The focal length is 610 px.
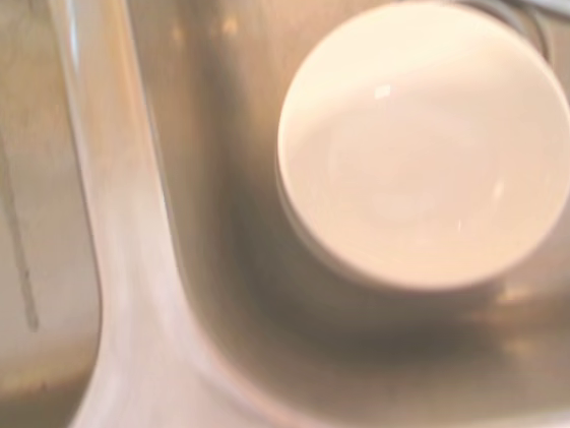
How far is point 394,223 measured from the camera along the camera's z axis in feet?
1.01

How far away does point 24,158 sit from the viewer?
1.306 feet

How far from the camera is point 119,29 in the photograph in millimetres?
219

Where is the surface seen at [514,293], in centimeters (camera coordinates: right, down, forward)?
(14.3, 4.9, 38.1)

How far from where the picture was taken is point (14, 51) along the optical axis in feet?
1.32

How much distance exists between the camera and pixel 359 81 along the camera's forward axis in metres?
0.31

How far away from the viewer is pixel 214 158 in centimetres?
37.6

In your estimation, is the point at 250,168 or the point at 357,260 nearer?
the point at 357,260

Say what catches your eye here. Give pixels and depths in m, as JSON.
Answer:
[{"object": "white bowl", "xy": [425, 142], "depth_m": 0.314}]

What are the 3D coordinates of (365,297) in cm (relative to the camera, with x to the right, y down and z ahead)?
(5.1, 5.3, 38.7)

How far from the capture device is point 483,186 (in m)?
0.31

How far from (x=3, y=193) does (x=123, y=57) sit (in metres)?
0.22

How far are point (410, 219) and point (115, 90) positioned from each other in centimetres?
16.0

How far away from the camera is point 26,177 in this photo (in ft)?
1.30

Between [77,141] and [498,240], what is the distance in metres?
0.20

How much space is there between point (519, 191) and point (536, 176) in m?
0.01

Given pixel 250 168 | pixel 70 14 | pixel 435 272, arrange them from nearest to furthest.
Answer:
pixel 70 14
pixel 435 272
pixel 250 168

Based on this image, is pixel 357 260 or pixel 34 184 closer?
pixel 357 260
